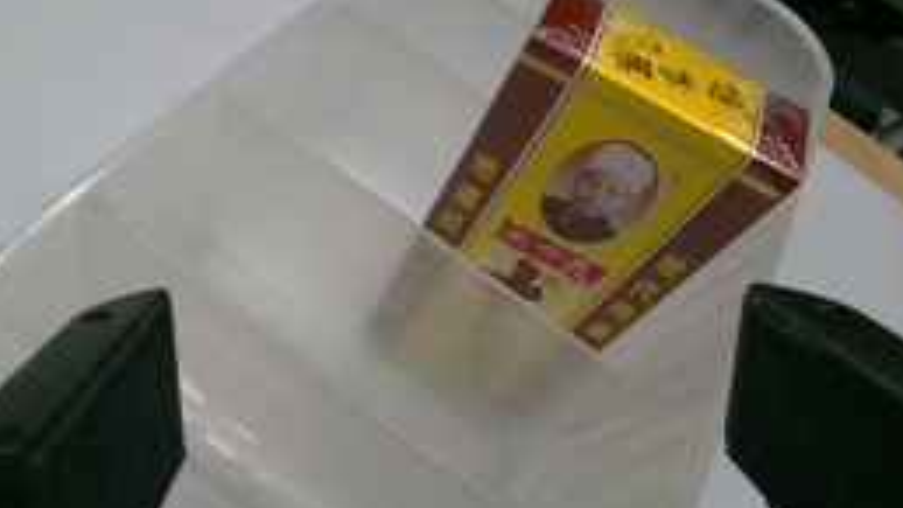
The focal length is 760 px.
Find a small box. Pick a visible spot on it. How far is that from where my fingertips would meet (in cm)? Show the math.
Where the fingertips would meet: pixel (450, 320), depth ≈ 11.2 cm
Small box: pixel (631, 159), depth ≈ 15.7 cm
Ahead = object depth − fingertip depth = 15.7 − 11.2 = 4.5 cm
Right of the fingertips ≈ 4.1 cm
Down from the fingertips ≈ -3.1 cm
Total distance = √(ahead² + right² + down²) = √(4.5² + 4.1² + (-3.1)²) = 6.8 cm
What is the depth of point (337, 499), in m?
0.21
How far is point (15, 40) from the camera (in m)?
0.27
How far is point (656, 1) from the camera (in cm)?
26.9
